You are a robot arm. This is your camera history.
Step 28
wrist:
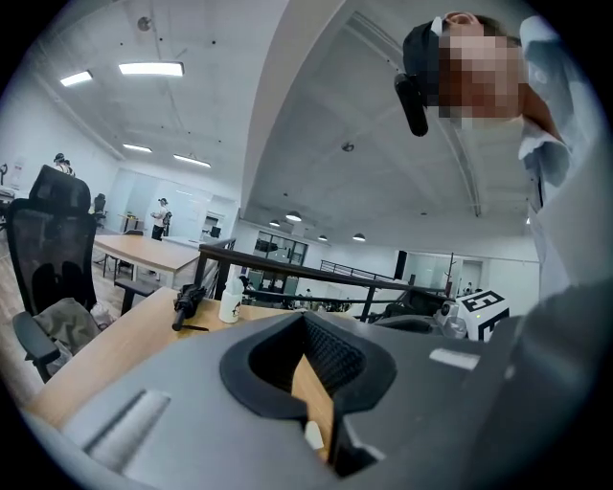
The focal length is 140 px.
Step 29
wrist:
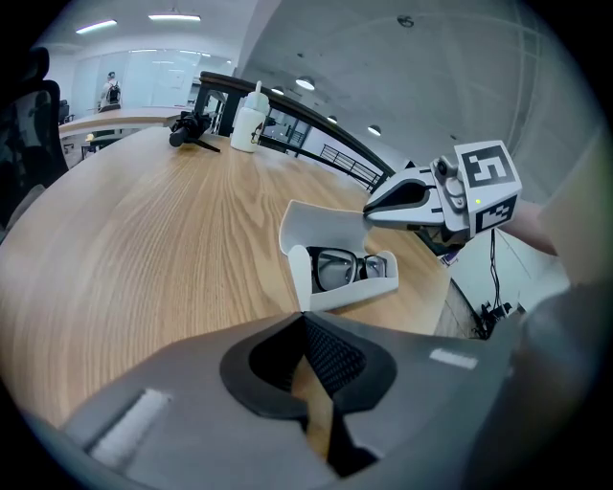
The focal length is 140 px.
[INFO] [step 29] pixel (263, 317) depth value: 0.10m
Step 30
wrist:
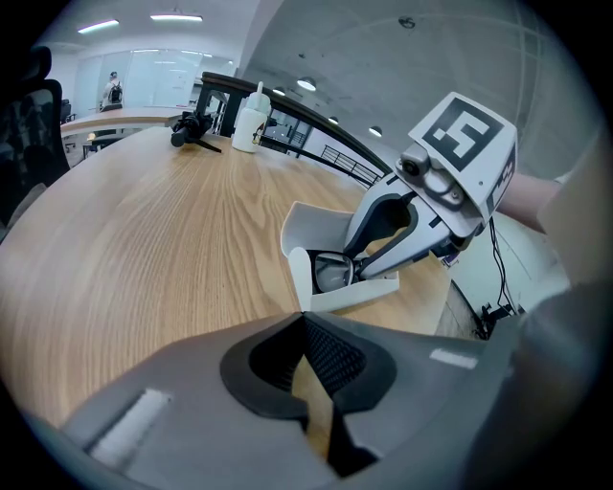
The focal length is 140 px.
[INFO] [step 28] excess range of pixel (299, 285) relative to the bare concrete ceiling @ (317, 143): 4.68m
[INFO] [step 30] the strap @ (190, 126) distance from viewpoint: 0.26m
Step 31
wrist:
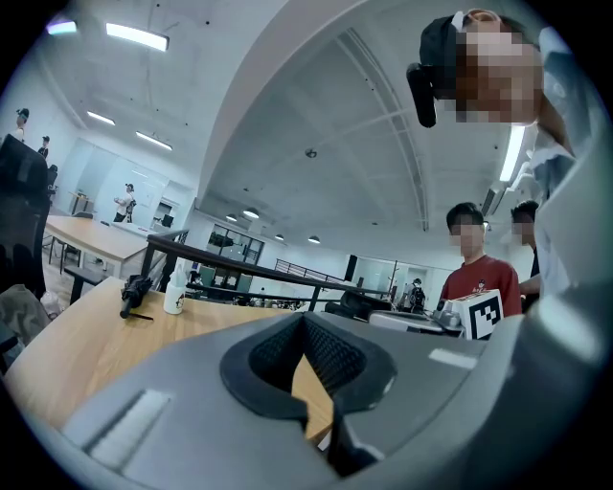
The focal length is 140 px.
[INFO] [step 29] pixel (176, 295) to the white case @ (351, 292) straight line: 0.15m
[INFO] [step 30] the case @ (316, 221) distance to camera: 0.16m
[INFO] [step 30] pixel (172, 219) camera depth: 0.12m
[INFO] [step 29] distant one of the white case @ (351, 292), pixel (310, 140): Pixel (310, 140)
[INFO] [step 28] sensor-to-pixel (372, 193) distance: 4.09m
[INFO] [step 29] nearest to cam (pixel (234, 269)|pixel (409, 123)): Pixel (234, 269)
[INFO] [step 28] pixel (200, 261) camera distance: 0.77m
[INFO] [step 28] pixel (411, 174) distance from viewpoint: 2.83m
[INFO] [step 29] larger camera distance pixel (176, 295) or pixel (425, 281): Pixel (425, 281)
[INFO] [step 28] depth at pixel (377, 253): 6.02m
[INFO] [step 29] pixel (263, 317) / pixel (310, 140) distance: 6.58m
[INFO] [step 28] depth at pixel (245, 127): 2.80m
